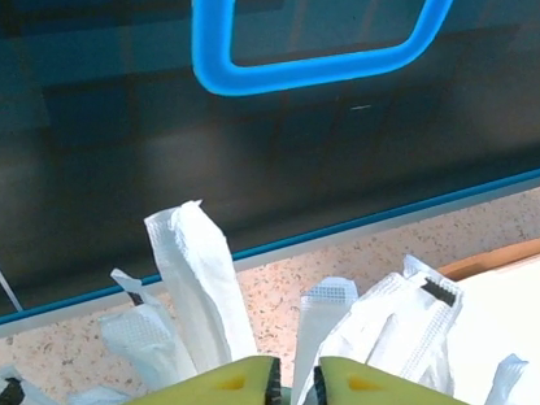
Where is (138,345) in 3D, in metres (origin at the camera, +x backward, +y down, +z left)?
(-0.109, 0.030, 0.028)

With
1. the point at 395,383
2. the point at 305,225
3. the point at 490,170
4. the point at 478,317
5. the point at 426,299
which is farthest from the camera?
the point at 490,170

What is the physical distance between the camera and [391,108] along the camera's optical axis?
0.992 ft

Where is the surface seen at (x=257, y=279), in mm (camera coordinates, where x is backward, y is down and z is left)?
(-347, 53, 8)

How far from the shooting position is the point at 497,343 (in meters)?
0.288

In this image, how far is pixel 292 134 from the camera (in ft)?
0.941

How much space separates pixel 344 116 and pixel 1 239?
7.74 inches

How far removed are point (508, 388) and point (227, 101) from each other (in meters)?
0.178

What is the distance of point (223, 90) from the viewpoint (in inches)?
9.44

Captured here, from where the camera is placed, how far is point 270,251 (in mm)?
369

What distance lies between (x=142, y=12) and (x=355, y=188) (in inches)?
8.49

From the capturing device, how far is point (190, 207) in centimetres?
11.2

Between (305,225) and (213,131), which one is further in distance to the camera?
(305,225)

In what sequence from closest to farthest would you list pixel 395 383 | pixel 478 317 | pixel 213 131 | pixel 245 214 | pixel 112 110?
pixel 395 383, pixel 112 110, pixel 213 131, pixel 478 317, pixel 245 214

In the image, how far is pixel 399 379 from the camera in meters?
0.078

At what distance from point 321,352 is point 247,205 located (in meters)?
0.217

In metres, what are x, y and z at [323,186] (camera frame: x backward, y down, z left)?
(-0.347, -0.011, -0.037)

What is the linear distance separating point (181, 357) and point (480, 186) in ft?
1.277

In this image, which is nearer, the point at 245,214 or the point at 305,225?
the point at 245,214

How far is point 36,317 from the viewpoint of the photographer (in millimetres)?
316

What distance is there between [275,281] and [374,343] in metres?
0.233

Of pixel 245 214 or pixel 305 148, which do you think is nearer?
pixel 305 148

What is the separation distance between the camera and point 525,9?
0.272 m
